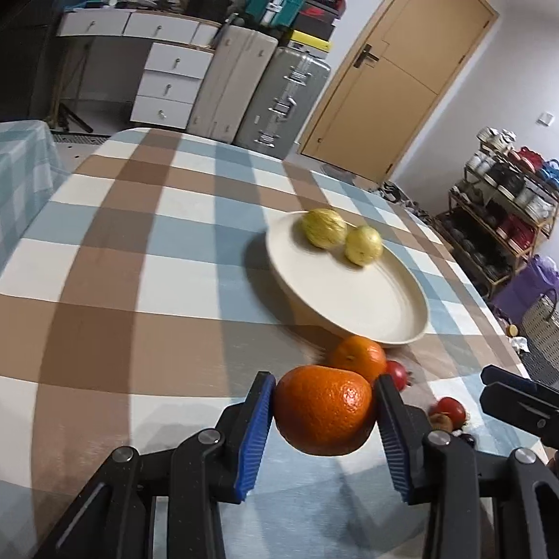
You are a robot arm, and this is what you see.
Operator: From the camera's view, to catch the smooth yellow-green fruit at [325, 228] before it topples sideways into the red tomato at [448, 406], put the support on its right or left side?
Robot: right
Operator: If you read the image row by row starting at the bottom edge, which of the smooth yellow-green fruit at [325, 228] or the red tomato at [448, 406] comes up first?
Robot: the red tomato
